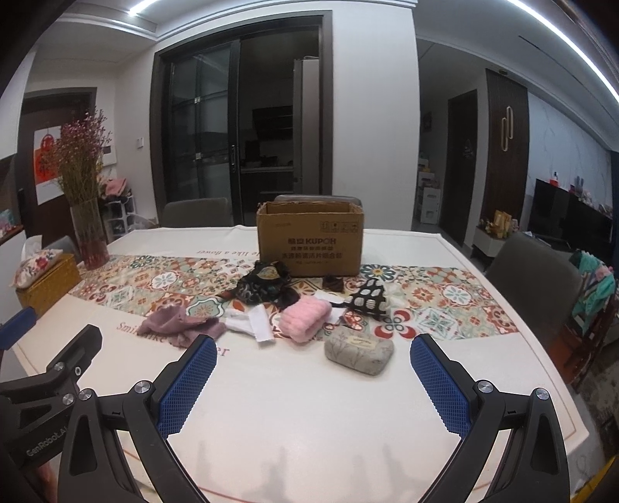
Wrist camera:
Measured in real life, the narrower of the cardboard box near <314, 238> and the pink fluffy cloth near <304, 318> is the pink fluffy cloth.
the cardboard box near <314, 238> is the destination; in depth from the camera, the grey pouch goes farther
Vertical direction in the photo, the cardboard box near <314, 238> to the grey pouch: down.
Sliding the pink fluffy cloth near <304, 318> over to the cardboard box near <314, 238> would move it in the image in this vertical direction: up.
